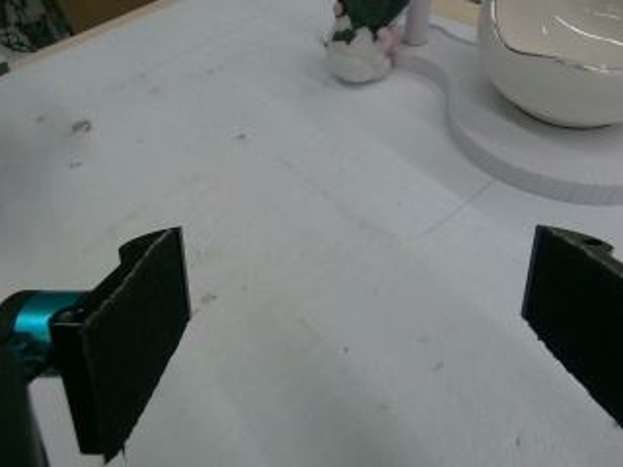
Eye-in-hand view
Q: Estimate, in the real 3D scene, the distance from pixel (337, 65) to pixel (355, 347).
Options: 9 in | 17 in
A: 9 in
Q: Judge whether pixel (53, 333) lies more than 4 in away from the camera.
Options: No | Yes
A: No
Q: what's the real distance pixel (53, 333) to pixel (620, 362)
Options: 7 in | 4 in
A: 4 in
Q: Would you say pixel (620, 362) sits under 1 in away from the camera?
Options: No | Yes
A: No
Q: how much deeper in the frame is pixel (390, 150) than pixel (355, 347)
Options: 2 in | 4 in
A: 4 in
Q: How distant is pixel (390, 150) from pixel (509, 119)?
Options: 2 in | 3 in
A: 3 in
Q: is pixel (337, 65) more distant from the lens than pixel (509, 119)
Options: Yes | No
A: Yes
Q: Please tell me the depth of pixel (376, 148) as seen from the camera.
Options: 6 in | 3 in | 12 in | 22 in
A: 12 in
